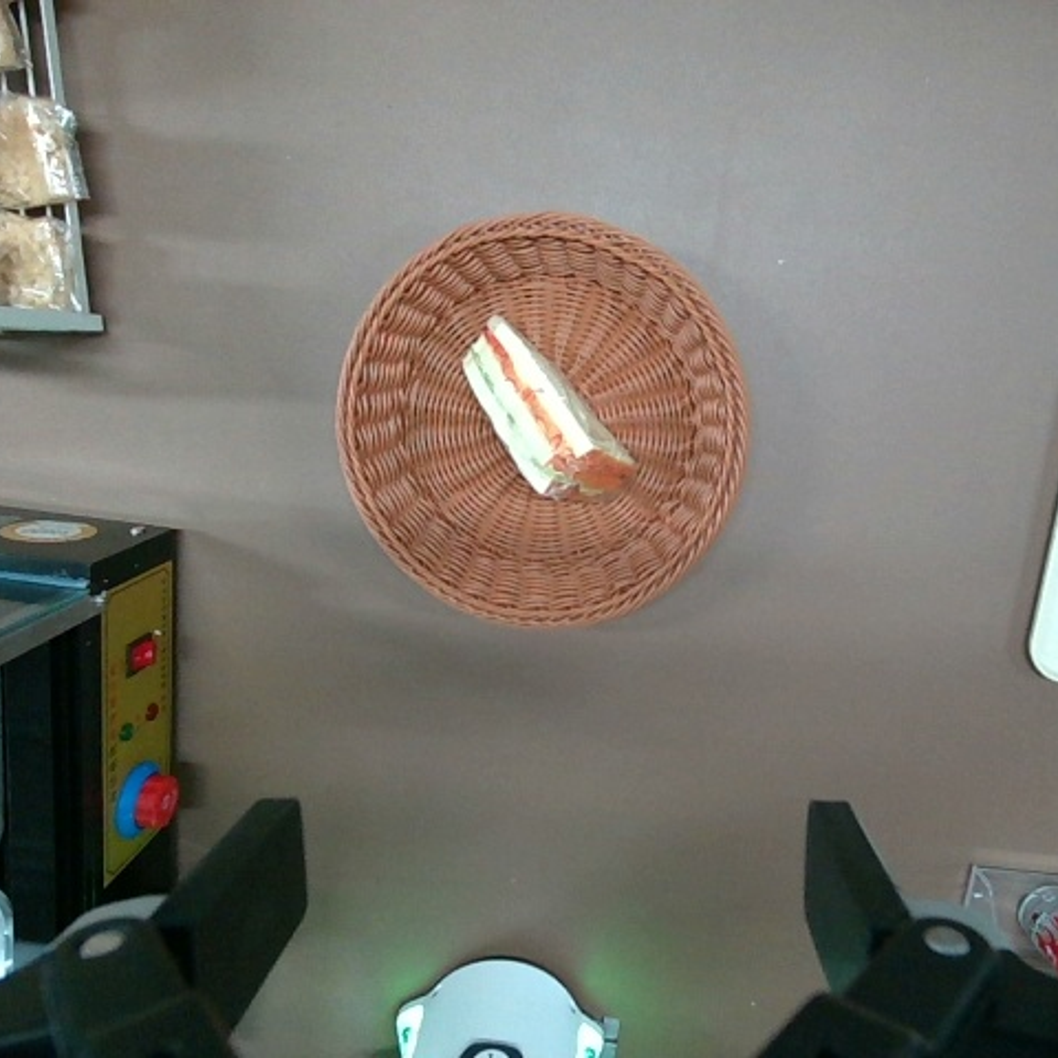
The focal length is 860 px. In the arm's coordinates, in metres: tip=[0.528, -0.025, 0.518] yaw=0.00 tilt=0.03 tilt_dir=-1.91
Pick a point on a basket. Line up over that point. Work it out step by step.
Basket: at (543, 422)
Where the gripper would land: (612, 479)
Gap right in the picture ≈ -0.042 m
Gap up in the picture ≈ 0.051 m
Picture right, in the arm's axes = (cos(yaw), sin(yaw)) = (cos(0.00), sin(0.00)) = (1.000, 0.000)
Picture up, in the arm's axes = (-sin(yaw), cos(yaw)) = (0.000, 1.000)
Move = gap right × picture right + gap up × picture up = -0.042 × (1.000, 0.000) + 0.051 × (0.000, 1.000) = (-0.042, 0.051) m
Target = tip + move = (0.528, -0.025) + (-0.042, 0.051) = (0.486, 0.026) m
Length of the move = √((-0.042)² + 0.051²) = 0.066 m
Lined up before moving (within 0.02 m)? 0.066 ≥ 0.02, so no
